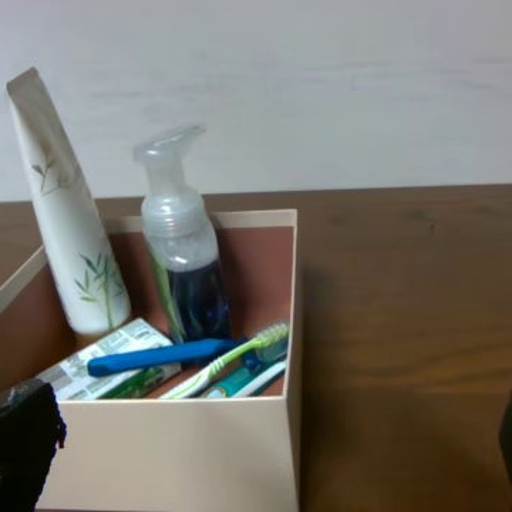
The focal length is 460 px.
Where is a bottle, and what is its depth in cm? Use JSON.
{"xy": [178, 228], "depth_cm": 29.1}
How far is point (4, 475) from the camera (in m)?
0.081
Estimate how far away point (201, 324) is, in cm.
31.4
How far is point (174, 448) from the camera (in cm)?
20.8
